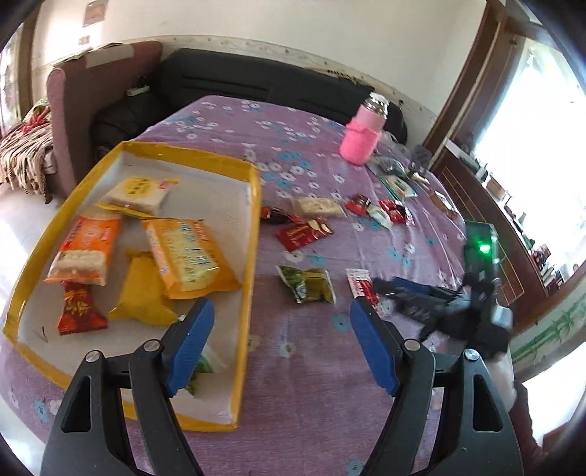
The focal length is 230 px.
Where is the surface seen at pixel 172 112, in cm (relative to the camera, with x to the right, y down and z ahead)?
(-74.5, -86.6, 122.0)

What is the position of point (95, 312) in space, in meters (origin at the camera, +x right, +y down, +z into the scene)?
(-0.160, 0.062, 0.136)

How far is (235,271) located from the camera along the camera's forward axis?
235 mm

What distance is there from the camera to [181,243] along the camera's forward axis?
0.654 feet

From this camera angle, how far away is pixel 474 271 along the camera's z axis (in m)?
0.143

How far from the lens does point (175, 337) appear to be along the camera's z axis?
0.077 m

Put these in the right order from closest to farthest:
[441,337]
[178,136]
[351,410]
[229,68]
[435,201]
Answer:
[351,410] → [441,337] → [178,136] → [435,201] → [229,68]

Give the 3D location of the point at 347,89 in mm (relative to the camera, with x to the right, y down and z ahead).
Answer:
(453, -1049, 1273)

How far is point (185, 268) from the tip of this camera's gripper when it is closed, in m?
0.099

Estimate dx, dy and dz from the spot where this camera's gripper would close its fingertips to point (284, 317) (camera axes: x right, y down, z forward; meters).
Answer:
(0.003, 0.044, 0.092)

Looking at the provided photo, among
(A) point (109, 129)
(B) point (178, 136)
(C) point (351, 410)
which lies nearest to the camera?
(C) point (351, 410)

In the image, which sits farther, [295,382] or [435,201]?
[435,201]

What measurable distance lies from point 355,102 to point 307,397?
1.674 m

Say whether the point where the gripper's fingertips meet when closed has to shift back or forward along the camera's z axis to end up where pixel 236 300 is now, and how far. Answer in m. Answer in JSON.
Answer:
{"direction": "forward", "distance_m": 0.084}

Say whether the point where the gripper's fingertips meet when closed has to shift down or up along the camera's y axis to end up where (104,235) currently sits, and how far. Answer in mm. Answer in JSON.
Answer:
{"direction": "up", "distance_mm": 40}

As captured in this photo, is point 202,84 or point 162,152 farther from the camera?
point 202,84

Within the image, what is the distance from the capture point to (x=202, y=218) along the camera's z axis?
0.883ft

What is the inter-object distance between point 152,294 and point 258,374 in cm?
11.5

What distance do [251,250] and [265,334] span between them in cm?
8.4

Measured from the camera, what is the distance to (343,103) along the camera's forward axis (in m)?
1.322

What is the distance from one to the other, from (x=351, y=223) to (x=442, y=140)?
5.324 feet

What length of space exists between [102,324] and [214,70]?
63.09 inches

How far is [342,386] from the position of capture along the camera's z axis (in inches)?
7.32

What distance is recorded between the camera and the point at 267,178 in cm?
37.3

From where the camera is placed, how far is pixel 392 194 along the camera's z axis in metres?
0.469

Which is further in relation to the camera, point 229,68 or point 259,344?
point 229,68

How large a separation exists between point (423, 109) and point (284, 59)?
122.2 centimetres
